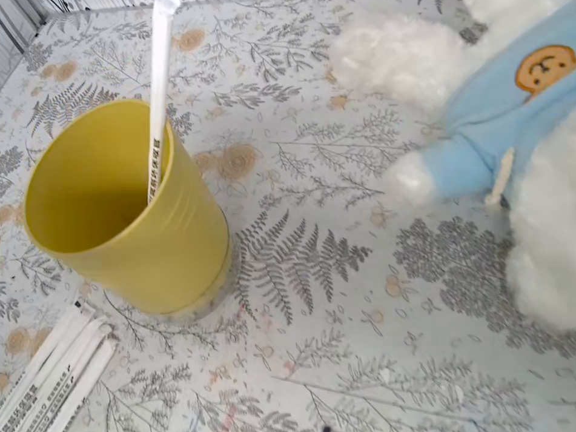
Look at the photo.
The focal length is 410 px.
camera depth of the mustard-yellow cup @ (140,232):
23.0 cm
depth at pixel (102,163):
30.9 cm
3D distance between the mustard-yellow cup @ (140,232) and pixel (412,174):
20.6 cm
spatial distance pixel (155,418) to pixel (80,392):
7.9 cm
